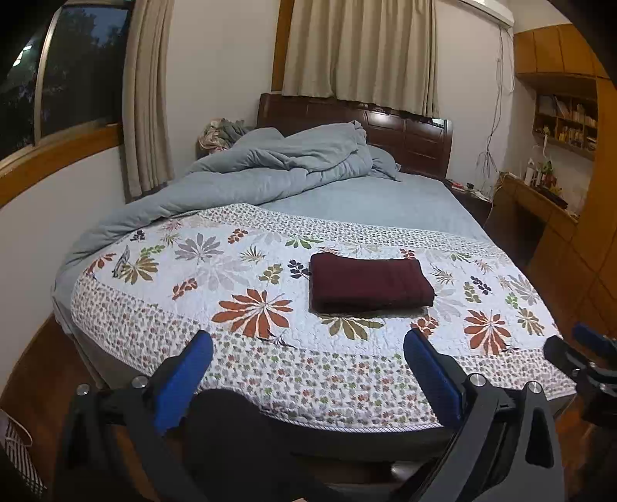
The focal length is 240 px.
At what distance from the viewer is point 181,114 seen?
1.45 metres

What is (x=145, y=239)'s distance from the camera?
0.68 metres

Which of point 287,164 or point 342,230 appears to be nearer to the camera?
point 342,230

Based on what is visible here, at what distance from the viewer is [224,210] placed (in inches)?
35.34

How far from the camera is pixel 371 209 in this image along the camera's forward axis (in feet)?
3.60

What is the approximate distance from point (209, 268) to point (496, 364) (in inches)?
31.11

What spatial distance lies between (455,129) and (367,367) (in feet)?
7.49

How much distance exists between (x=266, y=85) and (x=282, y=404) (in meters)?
2.42

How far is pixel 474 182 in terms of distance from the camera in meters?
1.85

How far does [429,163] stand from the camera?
5.855 ft

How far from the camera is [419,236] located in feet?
2.88

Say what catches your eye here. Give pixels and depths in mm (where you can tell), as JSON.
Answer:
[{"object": "rumpled grey duvet", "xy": [270, 170], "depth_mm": 1202}, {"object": "dark wooden headboard", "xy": [386, 131], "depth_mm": 1761}, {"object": "desk", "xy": [548, 209]}, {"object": "floral quilt", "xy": [247, 278], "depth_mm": 608}, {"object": "maroon pants", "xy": [368, 284], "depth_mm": 594}]

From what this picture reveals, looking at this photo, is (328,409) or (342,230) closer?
(328,409)

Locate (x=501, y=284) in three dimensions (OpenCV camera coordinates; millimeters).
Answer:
(679, 74, 620)

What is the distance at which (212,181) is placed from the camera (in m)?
0.98

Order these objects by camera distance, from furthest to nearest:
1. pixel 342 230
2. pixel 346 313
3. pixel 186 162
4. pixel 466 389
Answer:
pixel 186 162, pixel 342 230, pixel 346 313, pixel 466 389

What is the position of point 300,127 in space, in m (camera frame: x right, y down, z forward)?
(-0.068, -1.225, 1.880)

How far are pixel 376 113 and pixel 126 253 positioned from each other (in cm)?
207.9
